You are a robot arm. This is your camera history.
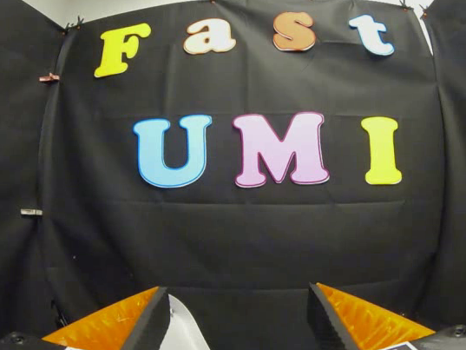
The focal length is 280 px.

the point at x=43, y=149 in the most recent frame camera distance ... 3.7 feet
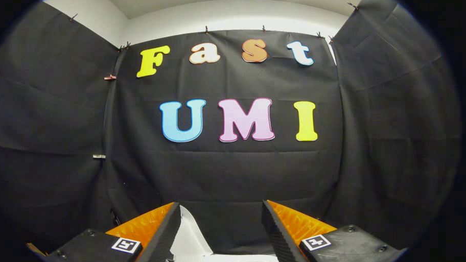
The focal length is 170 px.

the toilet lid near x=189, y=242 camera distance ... 1.9 feet
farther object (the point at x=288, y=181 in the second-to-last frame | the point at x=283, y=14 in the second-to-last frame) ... the point at x=283, y=14 in the second-to-last frame
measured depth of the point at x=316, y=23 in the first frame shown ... 4.2 feet
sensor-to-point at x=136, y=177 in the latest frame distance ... 3.2 feet
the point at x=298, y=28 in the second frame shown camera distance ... 4.8 feet
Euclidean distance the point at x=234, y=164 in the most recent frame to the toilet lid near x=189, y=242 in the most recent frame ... 2.0 feet
